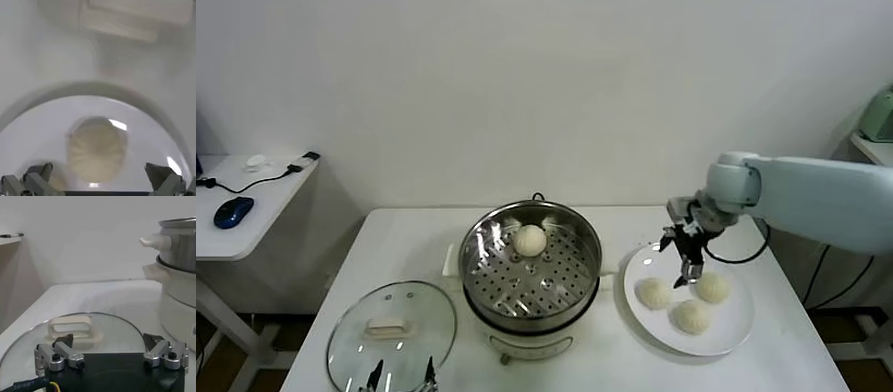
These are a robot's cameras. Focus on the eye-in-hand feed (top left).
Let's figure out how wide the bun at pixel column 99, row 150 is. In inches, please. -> Around 3.2 inches
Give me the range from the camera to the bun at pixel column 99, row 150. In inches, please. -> Around 13.2 inches
